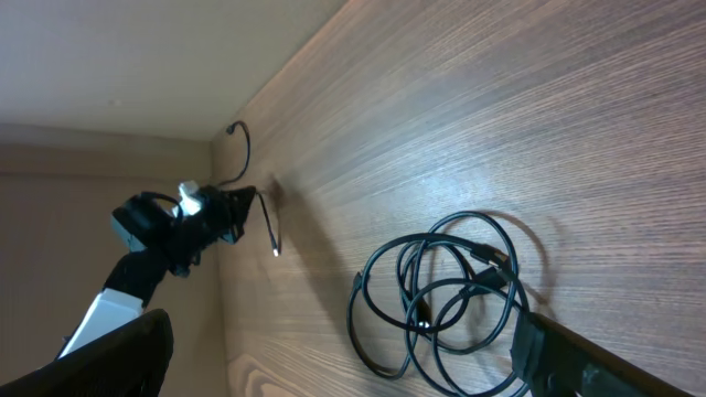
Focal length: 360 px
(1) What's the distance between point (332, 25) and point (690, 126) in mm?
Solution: about 443 mm
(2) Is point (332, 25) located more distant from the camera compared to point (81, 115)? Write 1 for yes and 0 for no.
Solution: 0
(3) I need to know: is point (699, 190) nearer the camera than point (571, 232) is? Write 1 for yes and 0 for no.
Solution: 1
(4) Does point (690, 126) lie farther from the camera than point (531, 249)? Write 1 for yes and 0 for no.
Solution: 0
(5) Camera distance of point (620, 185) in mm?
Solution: about 257 mm
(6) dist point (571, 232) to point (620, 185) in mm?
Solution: about 48 mm
